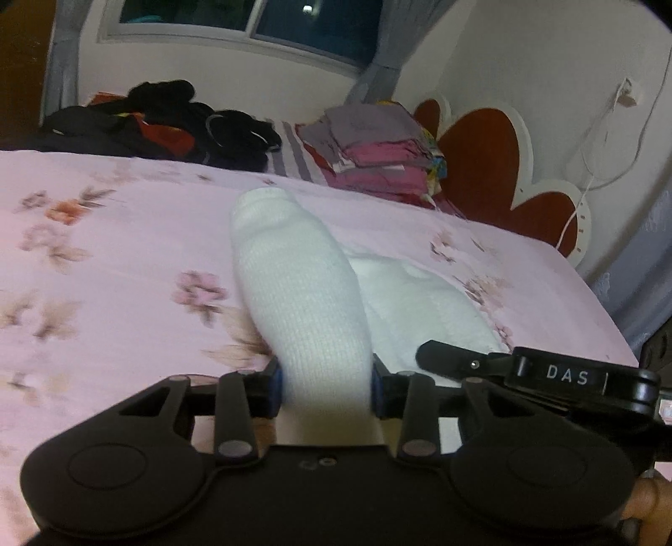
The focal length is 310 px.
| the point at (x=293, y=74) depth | 60.0 in |
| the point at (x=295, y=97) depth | 64.2 in |
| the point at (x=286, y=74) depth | 59.6 in |
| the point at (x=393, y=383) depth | 4.4 in |
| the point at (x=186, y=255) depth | 11.8 in |
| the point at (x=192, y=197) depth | 14.5 in |
